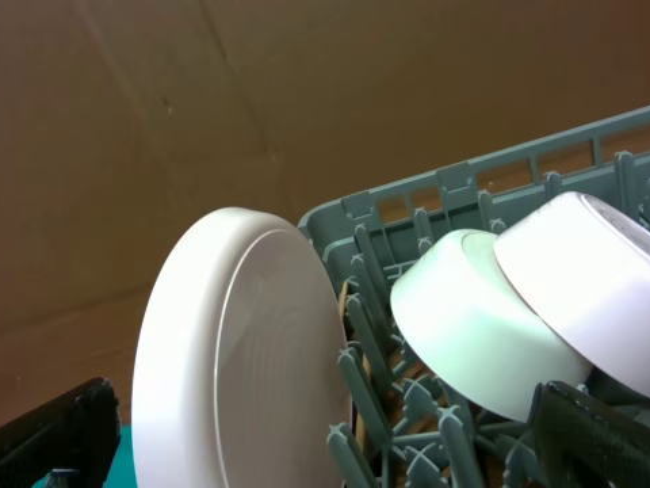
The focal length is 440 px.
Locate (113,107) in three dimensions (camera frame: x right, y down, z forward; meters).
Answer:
(-0.285, -0.184, 0.588)

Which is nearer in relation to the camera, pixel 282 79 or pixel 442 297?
pixel 442 297

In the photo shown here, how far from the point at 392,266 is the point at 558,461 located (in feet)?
1.21

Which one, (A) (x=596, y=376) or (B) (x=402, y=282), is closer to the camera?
(A) (x=596, y=376)

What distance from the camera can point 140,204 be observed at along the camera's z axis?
2.133 ft

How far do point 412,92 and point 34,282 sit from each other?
677mm

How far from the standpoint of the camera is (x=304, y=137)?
1.925 ft

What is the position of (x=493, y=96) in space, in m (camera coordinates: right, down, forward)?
(0.211, -0.184, 0.545)

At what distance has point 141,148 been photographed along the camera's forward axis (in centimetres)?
61.1

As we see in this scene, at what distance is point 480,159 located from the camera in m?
0.40

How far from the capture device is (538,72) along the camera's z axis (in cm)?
52.8

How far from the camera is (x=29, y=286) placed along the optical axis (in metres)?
0.74

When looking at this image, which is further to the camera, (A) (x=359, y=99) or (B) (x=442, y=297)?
(A) (x=359, y=99)

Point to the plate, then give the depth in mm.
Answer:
[236,354], 167 mm

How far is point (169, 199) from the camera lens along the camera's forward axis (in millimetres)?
644

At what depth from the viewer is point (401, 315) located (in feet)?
0.79

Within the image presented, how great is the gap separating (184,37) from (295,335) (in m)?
0.47

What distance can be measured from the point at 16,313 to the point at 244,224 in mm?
776
